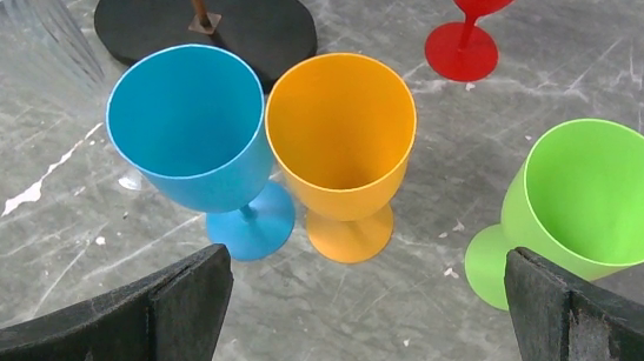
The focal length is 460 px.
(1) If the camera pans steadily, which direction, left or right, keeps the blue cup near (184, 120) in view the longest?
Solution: left
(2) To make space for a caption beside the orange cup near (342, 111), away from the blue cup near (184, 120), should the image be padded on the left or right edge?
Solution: right
